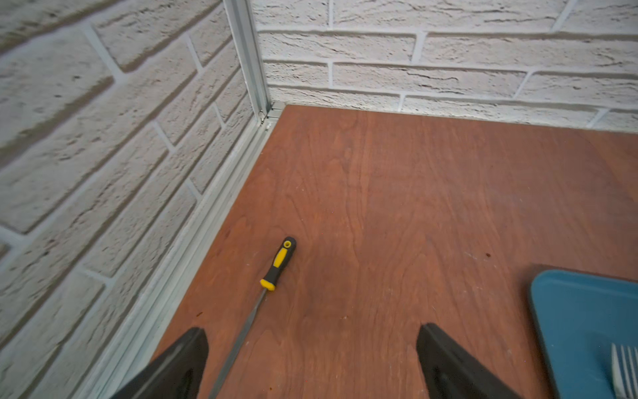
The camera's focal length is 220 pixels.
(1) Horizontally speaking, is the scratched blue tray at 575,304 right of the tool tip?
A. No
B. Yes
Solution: B
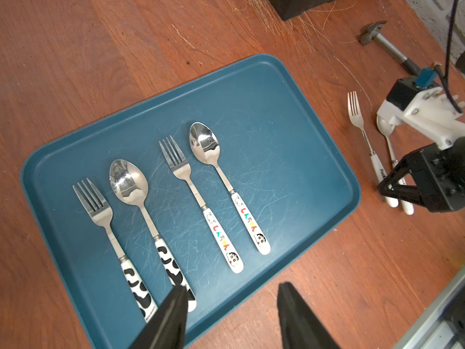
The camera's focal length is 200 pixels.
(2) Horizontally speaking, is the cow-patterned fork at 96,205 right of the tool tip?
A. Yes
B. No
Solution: B
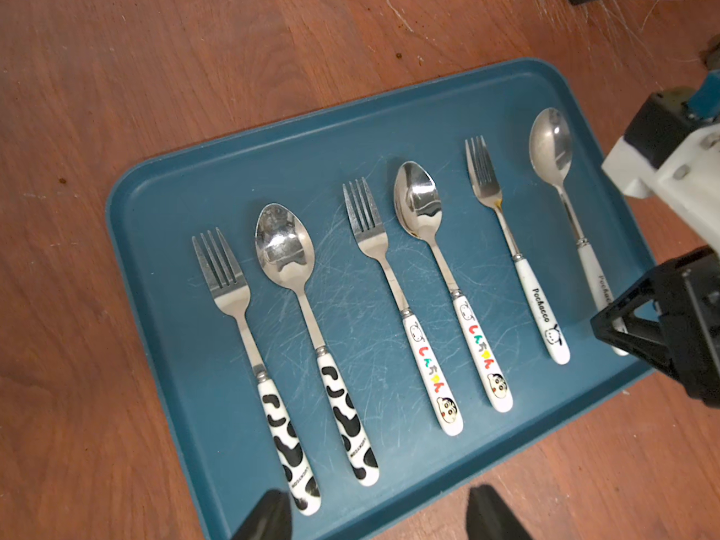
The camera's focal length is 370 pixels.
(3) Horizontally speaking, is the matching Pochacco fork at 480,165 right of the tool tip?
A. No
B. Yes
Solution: B
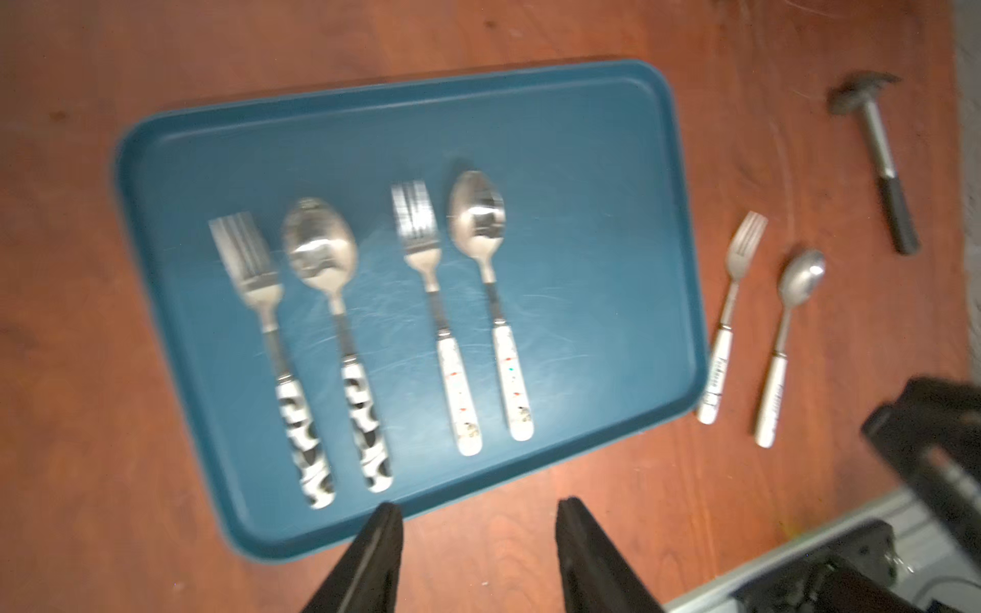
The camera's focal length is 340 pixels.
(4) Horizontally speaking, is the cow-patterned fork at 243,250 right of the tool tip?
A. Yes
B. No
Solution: B
